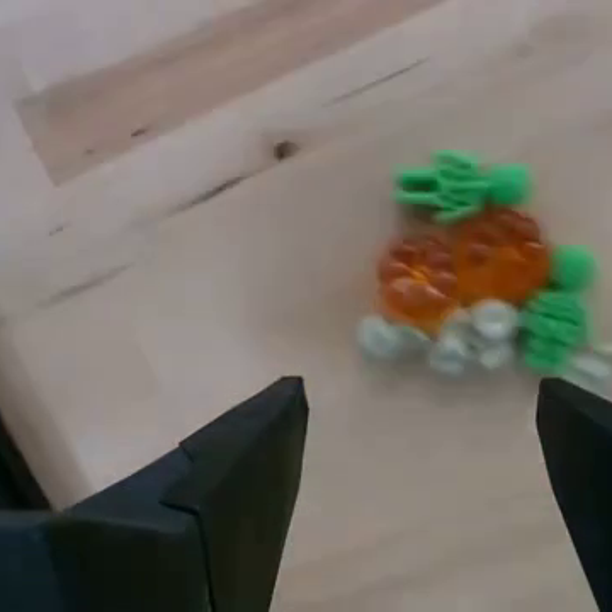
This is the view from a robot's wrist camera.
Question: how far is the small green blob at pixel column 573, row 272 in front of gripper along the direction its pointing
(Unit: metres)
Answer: 0.048 metres

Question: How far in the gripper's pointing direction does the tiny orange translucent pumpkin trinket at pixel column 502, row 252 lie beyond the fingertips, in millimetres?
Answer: 48 millimetres

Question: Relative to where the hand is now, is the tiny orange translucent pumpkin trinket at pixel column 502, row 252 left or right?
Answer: Right

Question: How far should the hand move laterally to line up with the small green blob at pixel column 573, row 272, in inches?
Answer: 1.7 inches right

